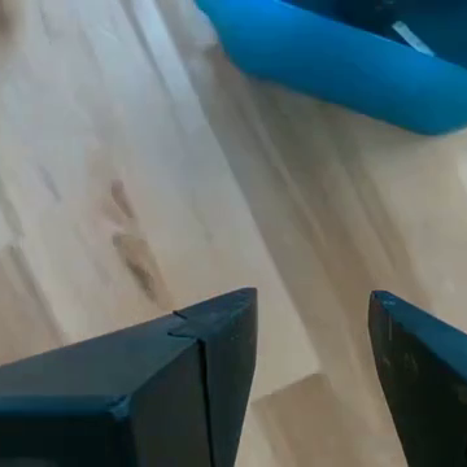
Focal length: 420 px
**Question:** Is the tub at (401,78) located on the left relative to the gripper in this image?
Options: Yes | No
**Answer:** No

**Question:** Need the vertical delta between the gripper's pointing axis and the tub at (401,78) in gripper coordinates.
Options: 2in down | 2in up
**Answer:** 2in up

